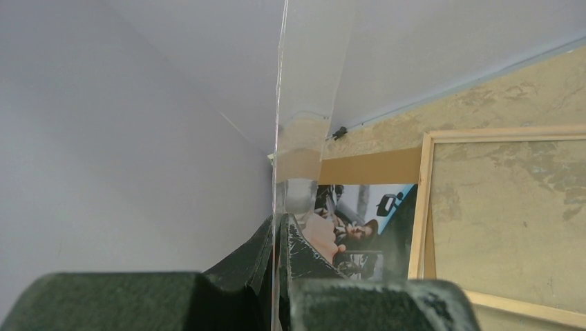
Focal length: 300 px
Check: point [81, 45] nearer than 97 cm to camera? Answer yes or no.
Yes
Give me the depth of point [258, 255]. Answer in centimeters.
~8.9 cm
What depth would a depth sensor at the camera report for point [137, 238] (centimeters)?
~44.4 cm
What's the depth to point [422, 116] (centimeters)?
~70.6 cm
